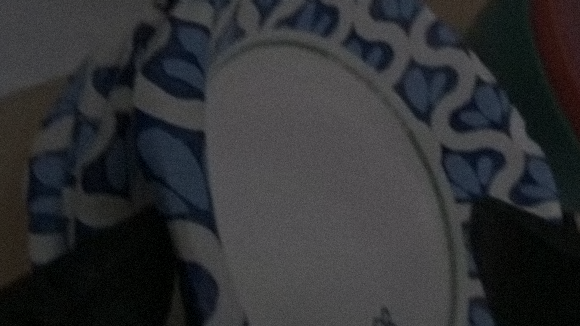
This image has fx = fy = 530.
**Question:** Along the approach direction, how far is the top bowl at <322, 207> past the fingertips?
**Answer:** 5.8 cm.

